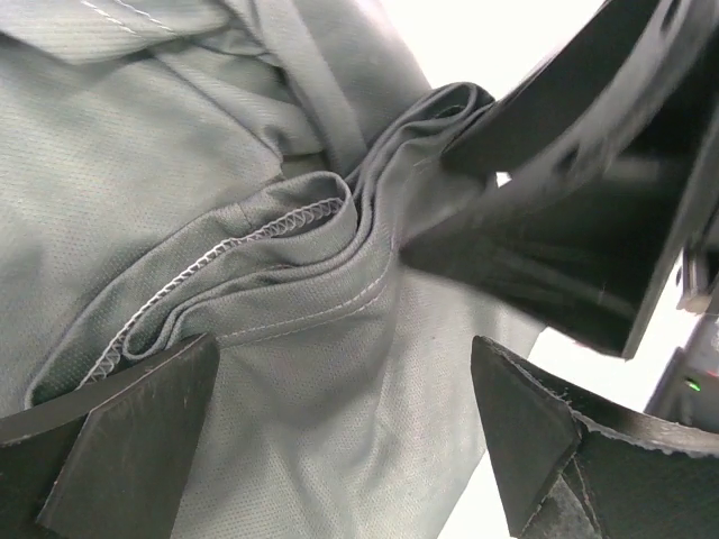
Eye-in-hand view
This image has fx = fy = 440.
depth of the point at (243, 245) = 14.1 cm
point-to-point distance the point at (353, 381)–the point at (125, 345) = 8.4 cm
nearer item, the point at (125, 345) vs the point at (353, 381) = the point at (125, 345)
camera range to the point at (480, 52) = 23.2 cm
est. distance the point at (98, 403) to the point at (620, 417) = 10.1 cm
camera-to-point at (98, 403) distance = 8.7 cm
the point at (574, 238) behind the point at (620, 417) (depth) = 3.4 cm
